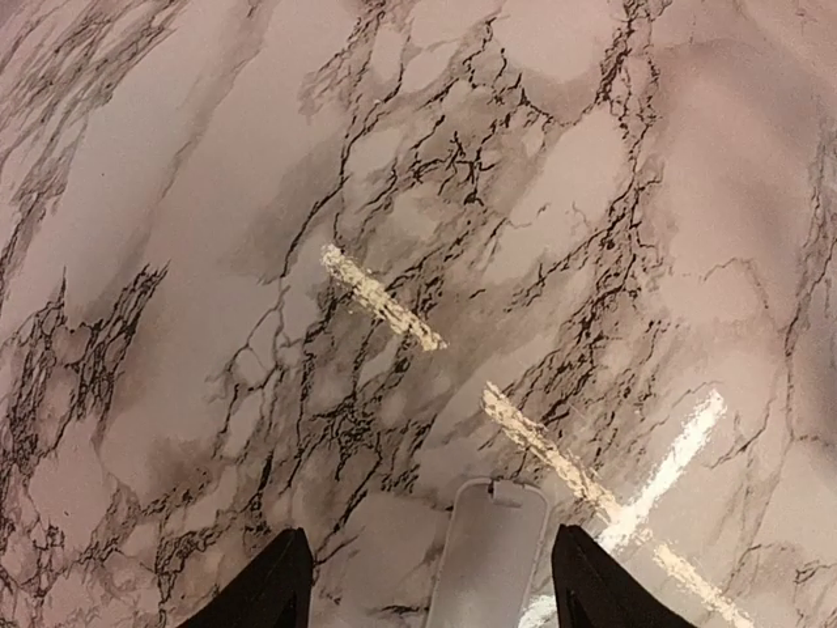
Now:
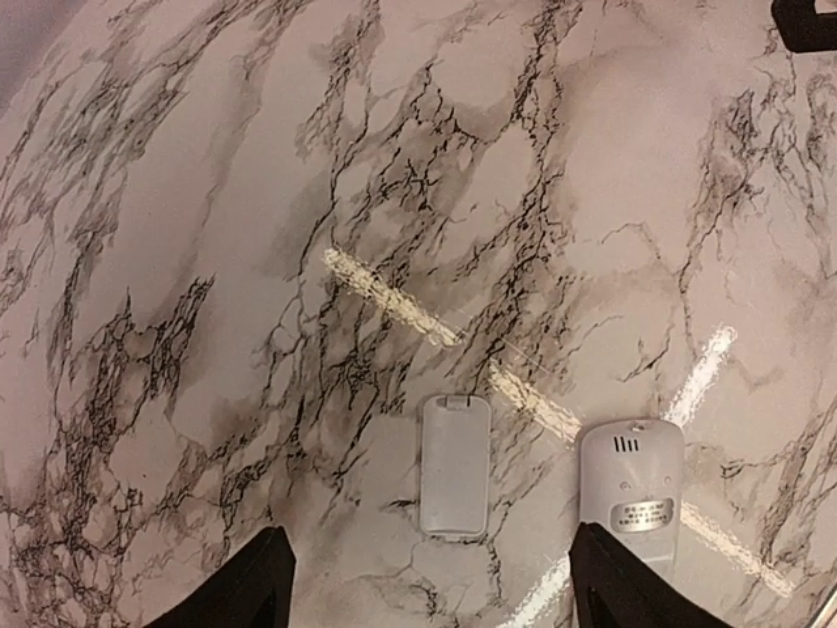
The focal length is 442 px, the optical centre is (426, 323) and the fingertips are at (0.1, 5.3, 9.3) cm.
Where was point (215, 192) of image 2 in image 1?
[184, 153]
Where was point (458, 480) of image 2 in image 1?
[487, 591]
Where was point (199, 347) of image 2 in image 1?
[139, 361]
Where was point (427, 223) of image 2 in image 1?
[474, 222]
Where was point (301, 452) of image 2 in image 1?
[264, 526]
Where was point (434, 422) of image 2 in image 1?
[468, 513]
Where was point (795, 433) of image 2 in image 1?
out of view
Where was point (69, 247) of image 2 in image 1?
[12, 210]
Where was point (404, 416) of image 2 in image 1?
[415, 498]
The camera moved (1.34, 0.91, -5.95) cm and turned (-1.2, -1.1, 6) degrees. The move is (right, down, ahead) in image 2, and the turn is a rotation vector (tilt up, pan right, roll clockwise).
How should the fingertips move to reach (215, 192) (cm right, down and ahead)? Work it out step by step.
Same point in image 1: (184, 153)
Lens distortion: too large to triangulate
Depth ≈ 20.0 cm
Right of the camera ≈ -10.7 cm
Down from the camera ≈ -6.6 cm
Offset = (right, down, depth) − fingertips = (-10.7, -6.6, 20.0) − (0.1, 5.3, 9.3) = (-10.8, -11.9, 10.7) cm
Would closing now pinch that exact spot? no
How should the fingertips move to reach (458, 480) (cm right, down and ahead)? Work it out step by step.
Same point in image 1: (487, 591)
Lens distortion: too large to triangulate
Depth ≈ 17.4 cm
Right of the camera ≈ 1.3 cm
Down from the camera ≈ 6.5 cm
Offset = (right, down, depth) − fingertips = (1.3, 6.5, 17.4) − (0.1, 5.3, 9.3) = (1.2, 1.2, 8.1) cm
Would closing now pinch that exact spot? no
